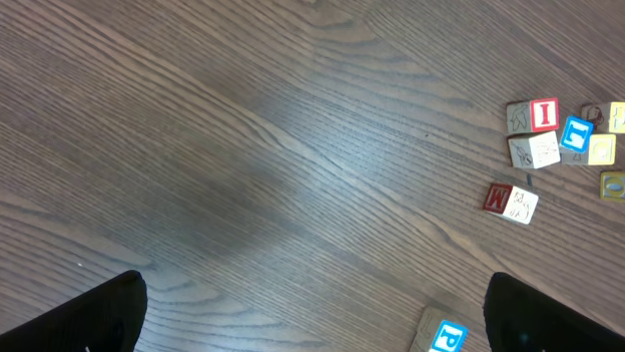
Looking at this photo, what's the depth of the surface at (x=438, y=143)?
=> 32.5 cm
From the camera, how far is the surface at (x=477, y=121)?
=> 33.0 cm
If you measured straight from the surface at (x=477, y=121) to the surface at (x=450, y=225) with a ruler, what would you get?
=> 10.9 cm
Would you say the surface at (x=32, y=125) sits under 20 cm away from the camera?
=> Nope
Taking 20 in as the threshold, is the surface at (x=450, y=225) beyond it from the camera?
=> Nope
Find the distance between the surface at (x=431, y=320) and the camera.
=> 32.2 cm
